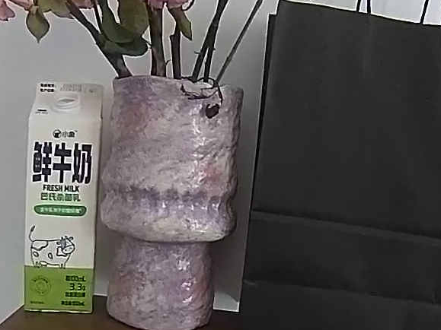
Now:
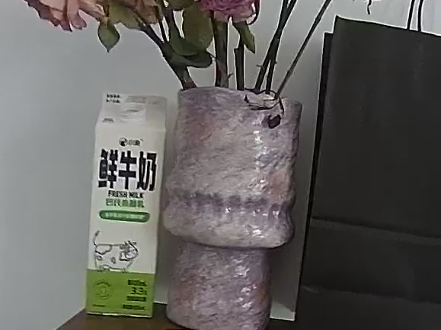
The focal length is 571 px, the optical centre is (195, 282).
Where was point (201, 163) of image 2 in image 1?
[137, 155]
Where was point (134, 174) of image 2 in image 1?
[69, 167]
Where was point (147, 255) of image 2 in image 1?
[84, 249]
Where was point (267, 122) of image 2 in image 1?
[205, 112]
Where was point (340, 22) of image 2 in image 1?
[284, 4]
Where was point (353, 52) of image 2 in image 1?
[298, 36]
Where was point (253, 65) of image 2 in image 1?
[190, 52]
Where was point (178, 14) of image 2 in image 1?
out of view
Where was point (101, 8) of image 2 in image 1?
out of view
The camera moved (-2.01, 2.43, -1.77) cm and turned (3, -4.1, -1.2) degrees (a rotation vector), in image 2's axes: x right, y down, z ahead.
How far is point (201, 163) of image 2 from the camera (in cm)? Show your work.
Same point in image 1: (137, 155)
Lens distortion: small
Without the rotation = (137, 155) rotated by (-3, 4.1, 1.2) degrees = (181, 186)
Parallax in y = 186 − 163 = 23 px
Pixels from centre = 186 − 282 = -96 px
Depth = (focal length × move down − pixels from centre × move ahead) / parallax = (571 × 2.43 − (-96) × (-1.77)) / 23 = (1387.53 − 169.92) / 23 = 1217.61 / 23 = 52.9 cm
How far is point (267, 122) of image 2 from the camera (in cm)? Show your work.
Same point in image 1: (205, 112)
Lens distortion: too large to triangulate
Depth ≈ 51.3 cm
